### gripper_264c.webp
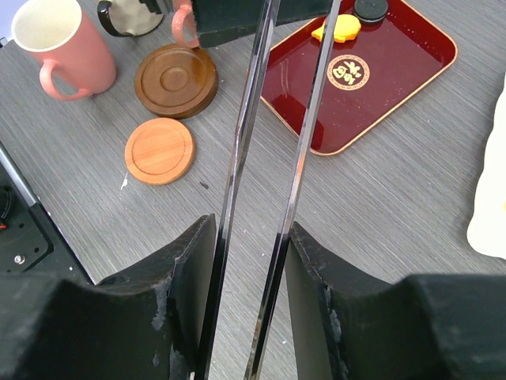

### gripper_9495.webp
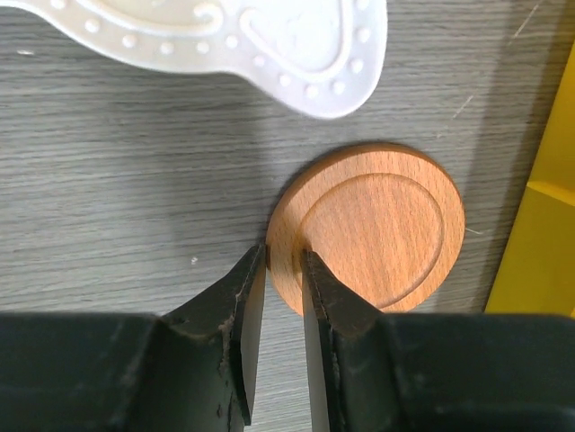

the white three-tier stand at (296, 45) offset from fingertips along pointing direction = 3.9 centimeters
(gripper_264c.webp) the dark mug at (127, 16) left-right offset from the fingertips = Left by 17.2 centimeters
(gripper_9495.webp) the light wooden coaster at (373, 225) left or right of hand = Right
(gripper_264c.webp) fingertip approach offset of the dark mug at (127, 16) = 36.6 centimeters
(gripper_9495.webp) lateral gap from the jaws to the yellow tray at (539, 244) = Right by 11.1 centimeters
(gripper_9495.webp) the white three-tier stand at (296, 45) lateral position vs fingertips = Right by 0.5 centimeters
